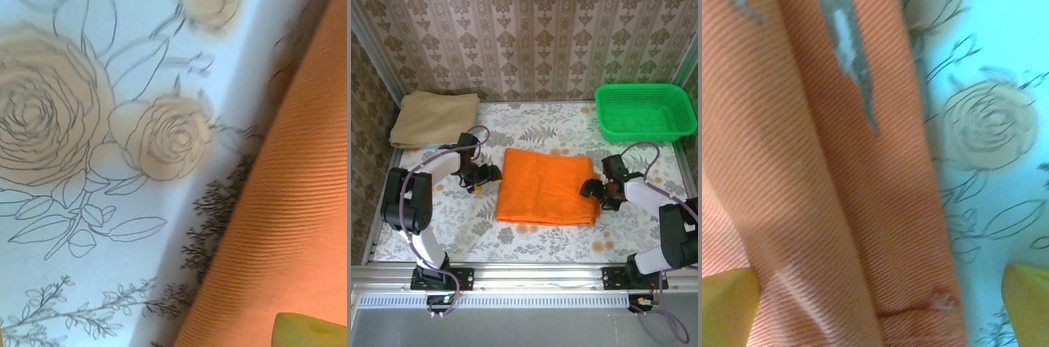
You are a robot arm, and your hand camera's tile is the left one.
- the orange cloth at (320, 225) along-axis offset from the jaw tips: 0.021m
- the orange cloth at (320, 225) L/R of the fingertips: right
